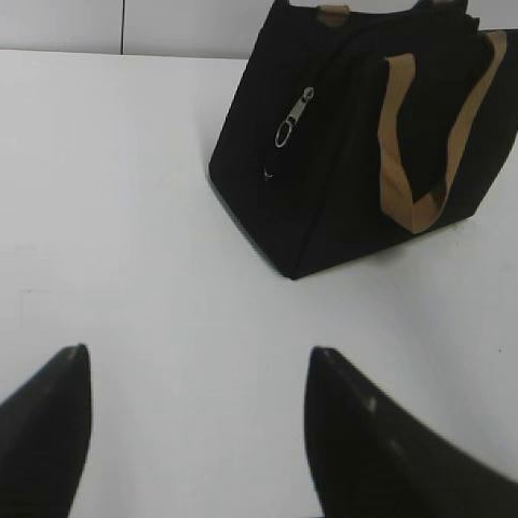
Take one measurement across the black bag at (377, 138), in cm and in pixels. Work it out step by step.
True span ≈ 24.4 cm
Edge pixels: (239, 84), (491, 184)
Span in pixels = √((491 − 239)² + (184 − 84)²) = 271 px
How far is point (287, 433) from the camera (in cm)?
36.8
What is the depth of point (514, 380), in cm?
42.1
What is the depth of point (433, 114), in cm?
37.0
